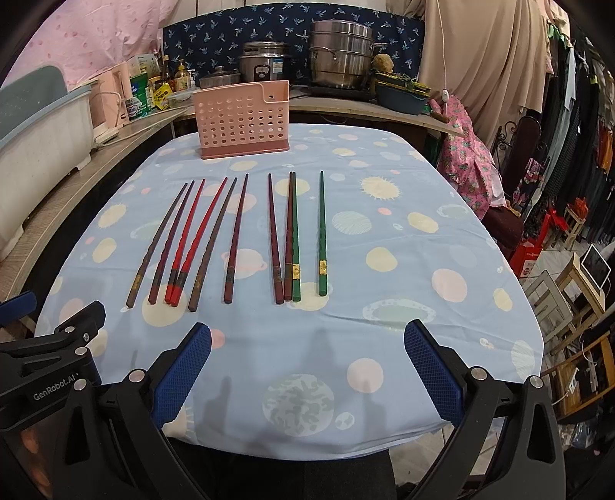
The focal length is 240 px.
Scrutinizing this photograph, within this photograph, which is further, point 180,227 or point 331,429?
point 180,227

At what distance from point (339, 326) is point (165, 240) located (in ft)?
0.76

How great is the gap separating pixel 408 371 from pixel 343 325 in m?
0.07

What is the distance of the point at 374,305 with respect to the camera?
0.21m

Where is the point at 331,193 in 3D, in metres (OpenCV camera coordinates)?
(0.032, -0.095, 0.339)

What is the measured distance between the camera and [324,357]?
0.18m

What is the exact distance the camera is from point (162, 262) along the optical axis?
235mm

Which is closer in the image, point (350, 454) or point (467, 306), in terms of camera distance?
point (350, 454)

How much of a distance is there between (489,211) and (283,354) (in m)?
1.14

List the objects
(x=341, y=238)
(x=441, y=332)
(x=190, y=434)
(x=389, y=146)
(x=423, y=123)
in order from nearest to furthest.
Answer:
(x=190, y=434), (x=441, y=332), (x=341, y=238), (x=389, y=146), (x=423, y=123)

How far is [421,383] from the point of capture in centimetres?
16.0

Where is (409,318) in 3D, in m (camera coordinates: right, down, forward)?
(0.093, 0.055, 0.203)

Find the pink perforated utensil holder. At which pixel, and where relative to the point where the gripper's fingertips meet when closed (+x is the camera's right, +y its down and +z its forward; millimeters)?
[243,119], offset (-125, -298, 254)

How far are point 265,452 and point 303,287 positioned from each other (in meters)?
0.15

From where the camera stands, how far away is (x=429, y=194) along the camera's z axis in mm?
356

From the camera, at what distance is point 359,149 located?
469 mm

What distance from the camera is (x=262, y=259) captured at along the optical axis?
0.25 m

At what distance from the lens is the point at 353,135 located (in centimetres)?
53.7
